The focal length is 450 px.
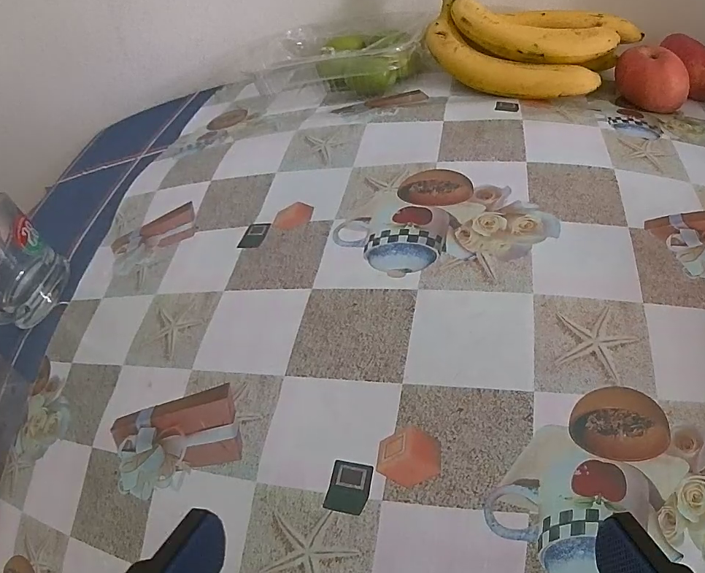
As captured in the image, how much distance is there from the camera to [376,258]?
11.05 inches

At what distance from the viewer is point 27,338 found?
34.8 cm

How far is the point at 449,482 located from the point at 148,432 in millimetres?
179

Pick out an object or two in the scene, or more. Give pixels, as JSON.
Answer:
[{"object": "glass mug", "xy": [9, 275]}]

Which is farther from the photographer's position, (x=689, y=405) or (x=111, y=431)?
(x=111, y=431)

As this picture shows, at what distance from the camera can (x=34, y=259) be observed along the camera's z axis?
349 millimetres

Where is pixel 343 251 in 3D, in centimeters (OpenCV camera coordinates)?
(-0.6, -2.3, 29.2)

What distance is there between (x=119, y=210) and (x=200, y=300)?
19.5cm

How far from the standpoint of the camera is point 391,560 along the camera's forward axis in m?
0.17

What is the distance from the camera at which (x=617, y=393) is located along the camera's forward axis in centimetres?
18.7

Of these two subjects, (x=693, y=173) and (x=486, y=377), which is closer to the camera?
(x=486, y=377)

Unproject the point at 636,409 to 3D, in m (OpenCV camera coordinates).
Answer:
(0.137, 0.055, 0.179)

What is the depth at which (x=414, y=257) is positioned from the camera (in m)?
0.27

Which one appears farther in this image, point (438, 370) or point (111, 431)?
point (111, 431)

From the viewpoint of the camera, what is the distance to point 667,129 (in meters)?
0.31

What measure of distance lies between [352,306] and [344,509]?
11.7cm

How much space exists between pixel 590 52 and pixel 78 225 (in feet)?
1.79

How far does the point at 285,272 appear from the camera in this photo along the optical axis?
0.29 metres
